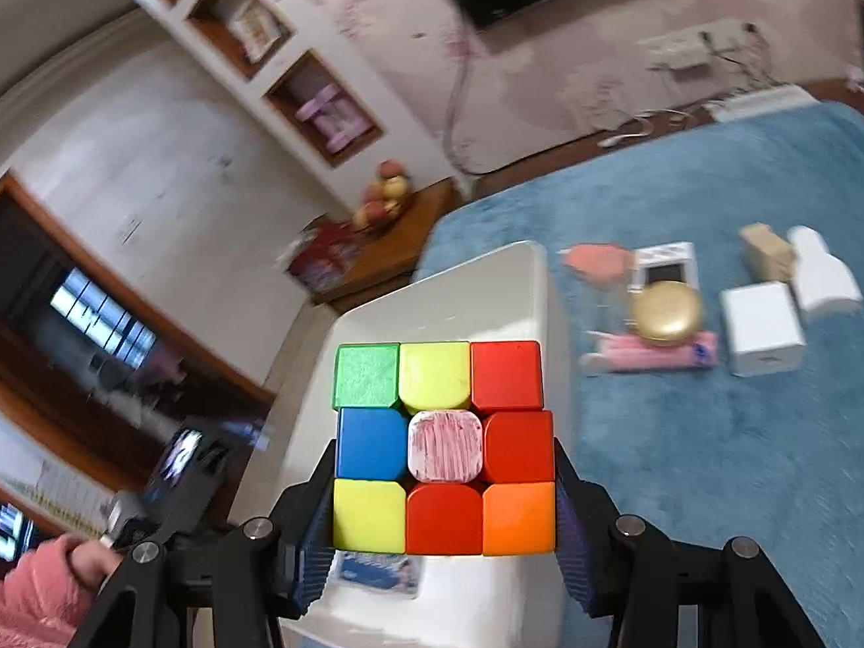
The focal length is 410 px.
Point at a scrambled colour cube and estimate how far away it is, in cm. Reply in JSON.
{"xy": [443, 447], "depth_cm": 9.5}
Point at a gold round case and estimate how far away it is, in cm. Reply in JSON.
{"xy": [667, 312], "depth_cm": 25.0}
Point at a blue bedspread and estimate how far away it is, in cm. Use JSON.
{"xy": [769, 470], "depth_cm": 17.9}
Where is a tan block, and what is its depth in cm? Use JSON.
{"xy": [766, 249], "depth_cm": 21.2}
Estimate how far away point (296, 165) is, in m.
2.387
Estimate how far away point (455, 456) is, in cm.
9.4
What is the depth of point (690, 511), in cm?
20.0
